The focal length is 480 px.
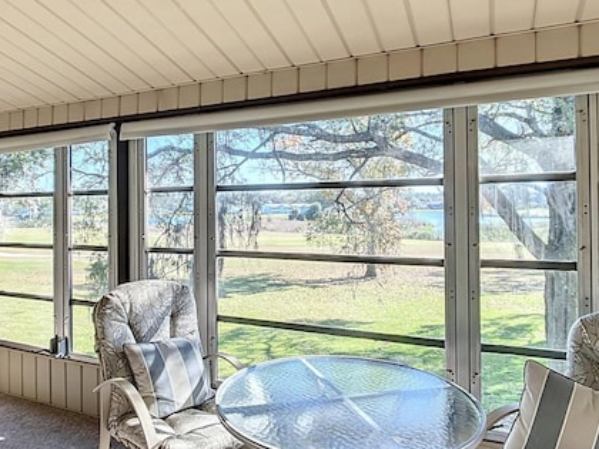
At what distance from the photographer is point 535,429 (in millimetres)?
1978

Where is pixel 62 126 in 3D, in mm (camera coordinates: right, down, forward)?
(-1881, -779, 3558)

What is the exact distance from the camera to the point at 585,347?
7.00 ft

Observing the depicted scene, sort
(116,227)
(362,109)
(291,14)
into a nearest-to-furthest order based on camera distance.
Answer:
1. (291,14)
2. (362,109)
3. (116,227)

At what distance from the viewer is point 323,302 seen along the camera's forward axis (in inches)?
118

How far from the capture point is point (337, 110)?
2.75 metres

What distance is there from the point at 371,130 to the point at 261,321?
1.41 metres

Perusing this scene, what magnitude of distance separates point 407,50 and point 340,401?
1.80 meters

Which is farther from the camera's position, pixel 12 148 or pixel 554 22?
pixel 12 148

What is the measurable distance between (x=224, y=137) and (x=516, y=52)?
70.1 inches

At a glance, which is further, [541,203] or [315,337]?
[315,337]

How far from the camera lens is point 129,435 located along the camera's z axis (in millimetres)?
2241

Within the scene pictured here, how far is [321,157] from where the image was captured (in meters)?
2.97

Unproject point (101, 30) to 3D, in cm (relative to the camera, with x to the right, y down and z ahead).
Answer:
(-106, -104, 241)

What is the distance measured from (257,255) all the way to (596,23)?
215 cm

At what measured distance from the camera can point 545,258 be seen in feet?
8.32

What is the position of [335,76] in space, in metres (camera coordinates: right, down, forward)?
(0.20, -0.86, 2.76)

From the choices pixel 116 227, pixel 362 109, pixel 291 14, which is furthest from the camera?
pixel 116 227

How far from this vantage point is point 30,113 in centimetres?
368

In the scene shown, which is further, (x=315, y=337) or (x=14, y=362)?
(x=14, y=362)

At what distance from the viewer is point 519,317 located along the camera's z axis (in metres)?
2.58

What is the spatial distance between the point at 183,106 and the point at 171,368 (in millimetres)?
1701

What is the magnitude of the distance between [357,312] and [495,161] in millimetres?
1133
